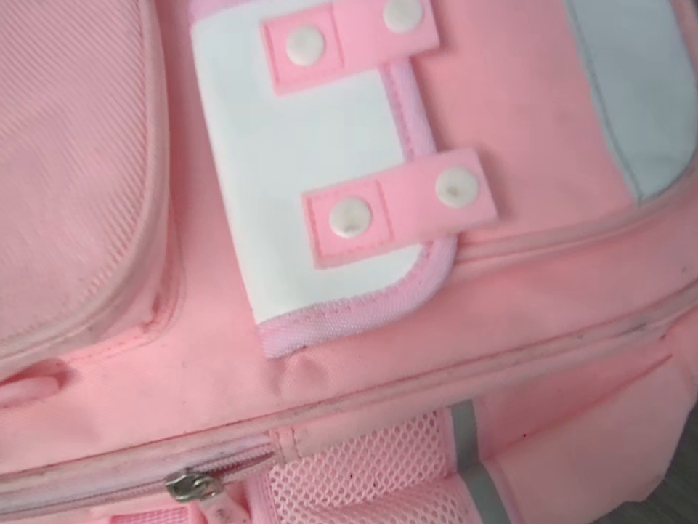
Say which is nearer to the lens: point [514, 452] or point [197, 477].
Closer: point [197, 477]

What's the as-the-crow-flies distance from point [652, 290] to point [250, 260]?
Approximately 12.9 centimetres.

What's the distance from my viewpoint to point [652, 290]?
Roughly 16.0 centimetres.

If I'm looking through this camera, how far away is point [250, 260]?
14.9 centimetres or so.

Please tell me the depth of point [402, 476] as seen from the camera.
15.2 centimetres, roughly.

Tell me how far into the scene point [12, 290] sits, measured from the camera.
It's about 14.1 centimetres away.

